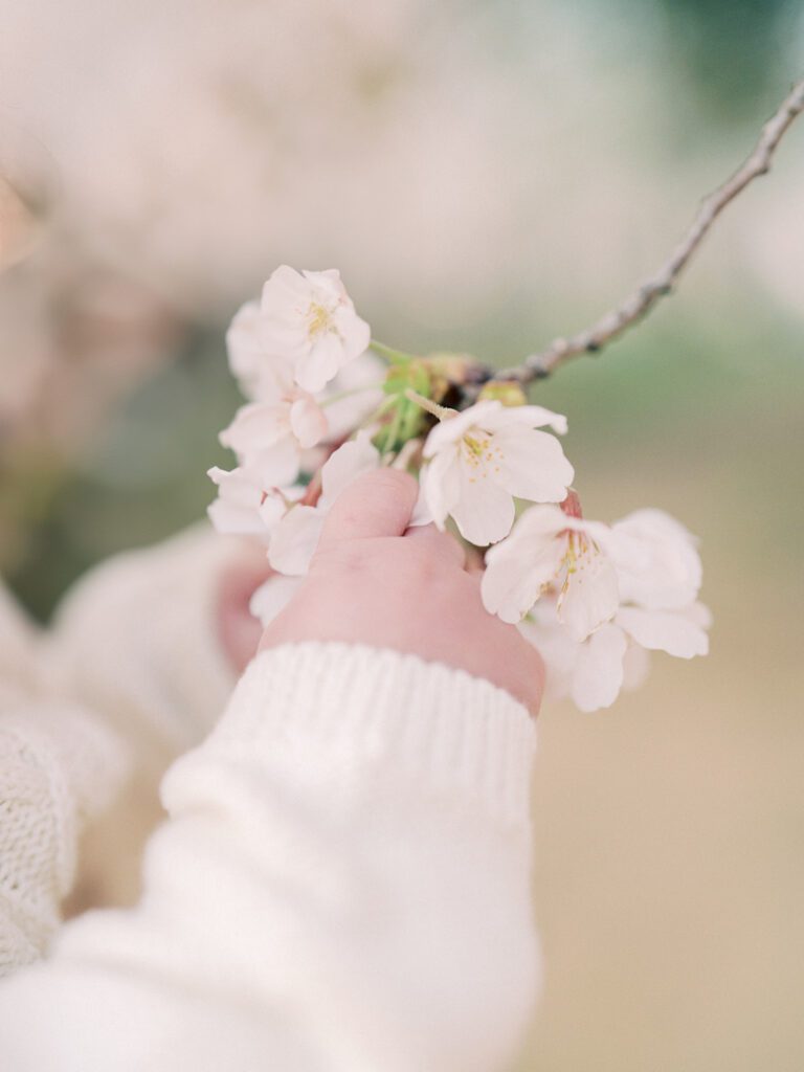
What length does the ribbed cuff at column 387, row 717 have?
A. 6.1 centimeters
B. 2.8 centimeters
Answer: A
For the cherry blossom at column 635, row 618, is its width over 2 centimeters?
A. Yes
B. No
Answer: A
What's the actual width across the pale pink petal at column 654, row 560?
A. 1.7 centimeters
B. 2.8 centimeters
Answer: A
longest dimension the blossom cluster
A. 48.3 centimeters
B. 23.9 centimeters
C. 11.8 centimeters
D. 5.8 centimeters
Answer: C
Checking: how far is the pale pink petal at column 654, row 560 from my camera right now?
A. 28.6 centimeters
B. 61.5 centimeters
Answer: A
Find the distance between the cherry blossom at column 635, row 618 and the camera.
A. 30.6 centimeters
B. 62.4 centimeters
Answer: A
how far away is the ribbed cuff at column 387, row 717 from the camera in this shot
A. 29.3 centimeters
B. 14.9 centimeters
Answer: A
